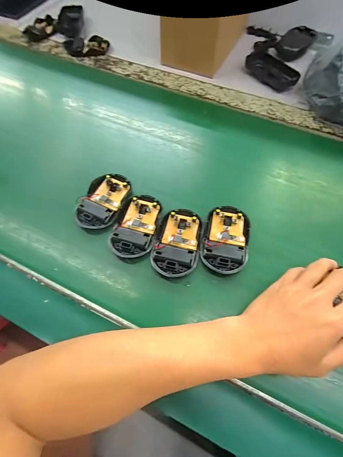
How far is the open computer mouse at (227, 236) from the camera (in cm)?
32.5
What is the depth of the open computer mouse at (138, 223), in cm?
33.8
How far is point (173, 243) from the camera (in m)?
0.317
